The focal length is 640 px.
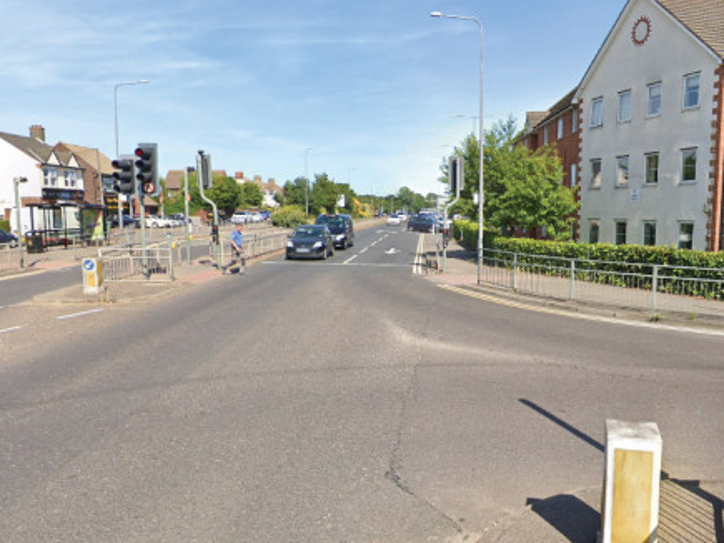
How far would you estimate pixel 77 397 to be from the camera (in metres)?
8.33

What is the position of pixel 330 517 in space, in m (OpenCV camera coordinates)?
(-0.23, 1.90, 4.93)

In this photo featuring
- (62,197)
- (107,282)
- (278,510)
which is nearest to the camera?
(278,510)

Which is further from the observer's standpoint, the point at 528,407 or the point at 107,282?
the point at 107,282

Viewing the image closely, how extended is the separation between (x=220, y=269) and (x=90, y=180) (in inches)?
2508

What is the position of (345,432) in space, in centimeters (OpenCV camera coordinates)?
(-16, 171, 680)

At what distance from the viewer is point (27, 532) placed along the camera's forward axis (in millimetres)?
4826

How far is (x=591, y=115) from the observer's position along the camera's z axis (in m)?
30.2

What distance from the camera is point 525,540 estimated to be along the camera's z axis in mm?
4354

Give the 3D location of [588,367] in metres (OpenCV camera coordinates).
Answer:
(3.52, 1.49, 9.59)

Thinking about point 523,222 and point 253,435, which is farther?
point 523,222

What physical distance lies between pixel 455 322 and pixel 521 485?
855 centimetres

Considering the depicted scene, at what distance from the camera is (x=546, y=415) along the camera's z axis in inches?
285

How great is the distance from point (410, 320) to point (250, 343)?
155 inches

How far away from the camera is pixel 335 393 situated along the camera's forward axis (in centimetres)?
827

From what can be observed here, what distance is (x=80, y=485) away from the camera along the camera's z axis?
18.5 feet

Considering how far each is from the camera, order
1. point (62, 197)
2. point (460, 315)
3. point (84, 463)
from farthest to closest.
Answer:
point (62, 197)
point (460, 315)
point (84, 463)

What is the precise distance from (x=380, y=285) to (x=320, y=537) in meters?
16.1

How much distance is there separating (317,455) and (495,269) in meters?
18.0

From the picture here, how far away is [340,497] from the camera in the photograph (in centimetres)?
526

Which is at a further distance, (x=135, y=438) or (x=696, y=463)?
(x=135, y=438)

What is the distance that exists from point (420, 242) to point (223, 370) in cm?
3730

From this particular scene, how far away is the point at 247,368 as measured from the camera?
31.8 feet
